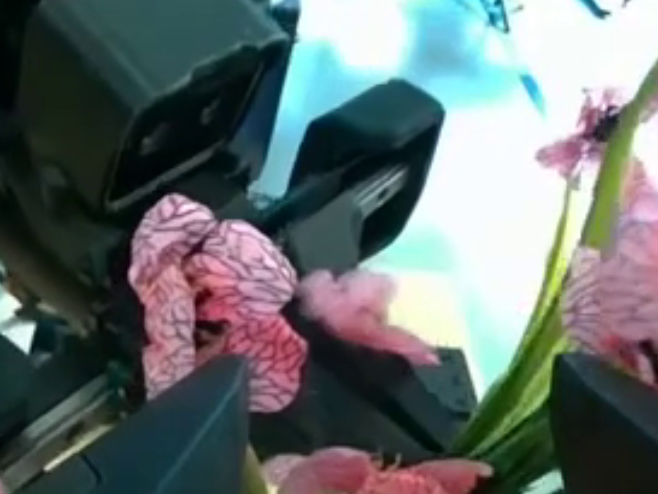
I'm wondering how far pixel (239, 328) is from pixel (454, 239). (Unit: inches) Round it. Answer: 81
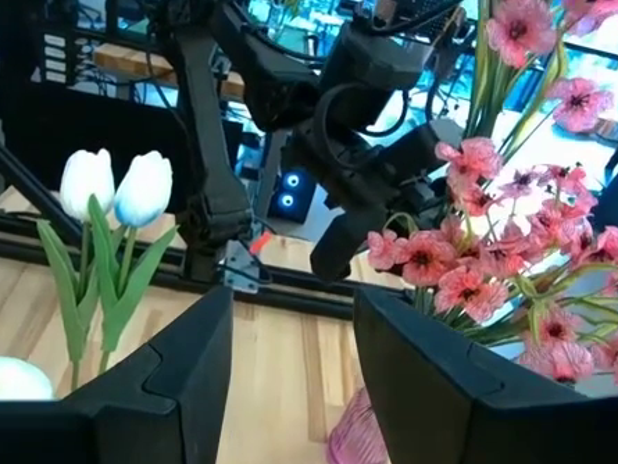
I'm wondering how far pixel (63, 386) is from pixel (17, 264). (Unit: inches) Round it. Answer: 9
